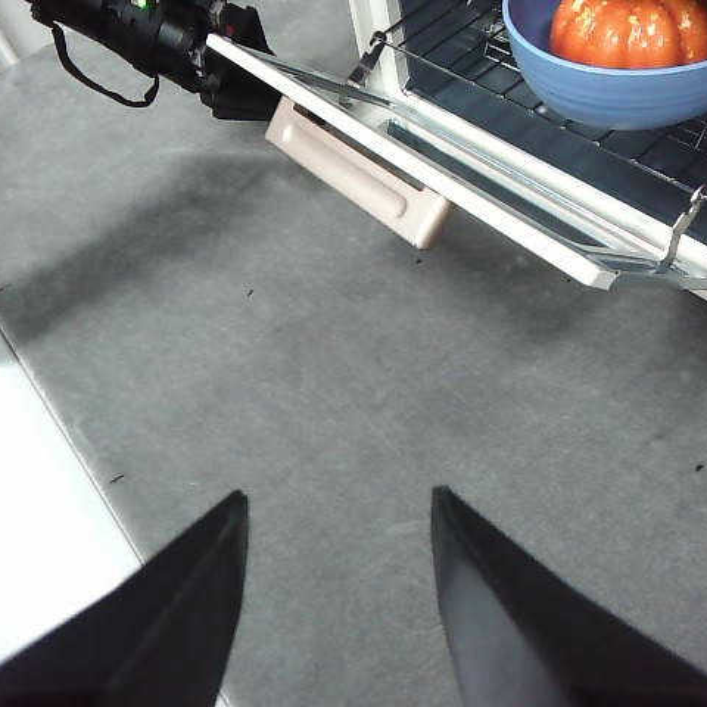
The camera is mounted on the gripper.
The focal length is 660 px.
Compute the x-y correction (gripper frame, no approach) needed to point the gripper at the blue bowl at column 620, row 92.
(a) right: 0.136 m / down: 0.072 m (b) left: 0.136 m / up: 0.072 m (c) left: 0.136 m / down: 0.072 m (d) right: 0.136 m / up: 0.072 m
d
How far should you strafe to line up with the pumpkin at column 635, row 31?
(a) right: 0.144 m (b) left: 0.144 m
a
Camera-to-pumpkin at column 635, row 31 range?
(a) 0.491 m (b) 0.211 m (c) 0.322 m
c
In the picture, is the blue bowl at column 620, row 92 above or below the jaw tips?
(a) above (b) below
a
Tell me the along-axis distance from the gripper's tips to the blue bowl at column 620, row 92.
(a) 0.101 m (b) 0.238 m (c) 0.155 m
b
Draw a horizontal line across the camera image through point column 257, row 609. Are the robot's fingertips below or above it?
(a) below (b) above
b
